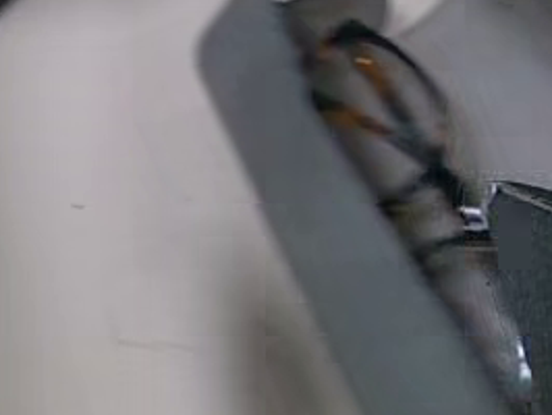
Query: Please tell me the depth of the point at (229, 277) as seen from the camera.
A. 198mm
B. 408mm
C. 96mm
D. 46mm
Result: A
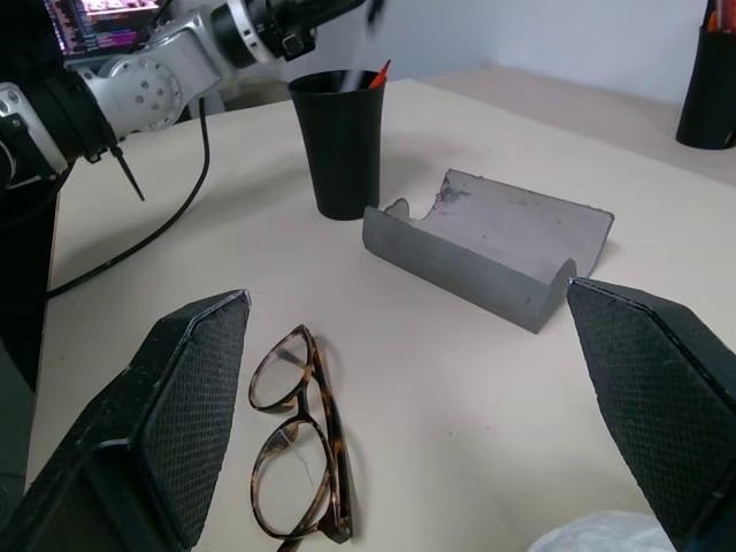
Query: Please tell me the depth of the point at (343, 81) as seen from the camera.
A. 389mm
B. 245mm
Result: A
